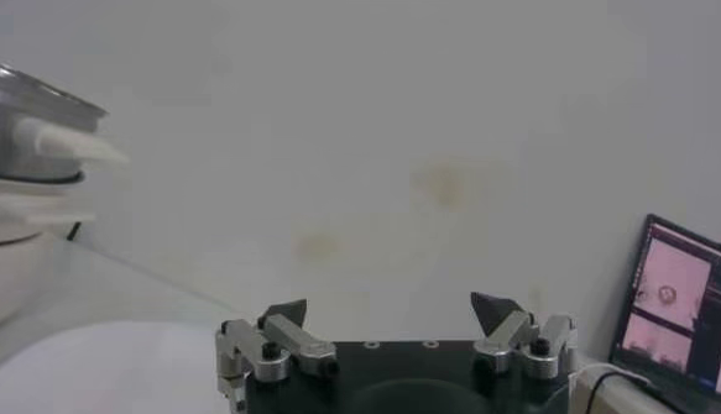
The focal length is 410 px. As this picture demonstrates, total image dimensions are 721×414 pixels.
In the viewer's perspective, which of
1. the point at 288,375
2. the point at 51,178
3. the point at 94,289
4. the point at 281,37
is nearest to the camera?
the point at 288,375

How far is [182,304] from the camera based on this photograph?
594 mm

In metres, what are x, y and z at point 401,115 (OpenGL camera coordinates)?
(0.064, 0.143, -0.638)

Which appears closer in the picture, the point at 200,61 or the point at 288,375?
the point at 288,375

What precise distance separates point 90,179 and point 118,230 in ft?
0.288

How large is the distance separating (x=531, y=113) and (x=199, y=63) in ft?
1.721

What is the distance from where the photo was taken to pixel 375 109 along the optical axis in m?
0.637

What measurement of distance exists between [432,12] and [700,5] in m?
0.444

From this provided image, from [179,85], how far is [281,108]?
161mm

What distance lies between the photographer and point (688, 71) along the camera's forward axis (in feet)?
2.134

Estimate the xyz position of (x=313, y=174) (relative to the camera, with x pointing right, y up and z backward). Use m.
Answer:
(-0.073, 0.050, -0.645)

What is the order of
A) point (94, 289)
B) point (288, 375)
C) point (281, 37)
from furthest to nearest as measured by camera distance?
point (281, 37) → point (94, 289) → point (288, 375)

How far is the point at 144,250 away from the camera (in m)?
0.650

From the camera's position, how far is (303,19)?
629mm

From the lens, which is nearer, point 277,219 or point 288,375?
point 288,375

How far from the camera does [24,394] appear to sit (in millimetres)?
295

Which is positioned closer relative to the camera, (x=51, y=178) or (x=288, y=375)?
(x=288, y=375)

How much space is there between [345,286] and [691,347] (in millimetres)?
565

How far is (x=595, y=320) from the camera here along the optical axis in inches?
26.33

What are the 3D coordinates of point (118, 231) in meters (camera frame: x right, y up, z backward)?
(-0.377, -0.038, -0.647)

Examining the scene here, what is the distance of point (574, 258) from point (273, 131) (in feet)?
1.730

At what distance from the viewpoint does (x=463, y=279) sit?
66.1cm

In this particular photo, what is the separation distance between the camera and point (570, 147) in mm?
649
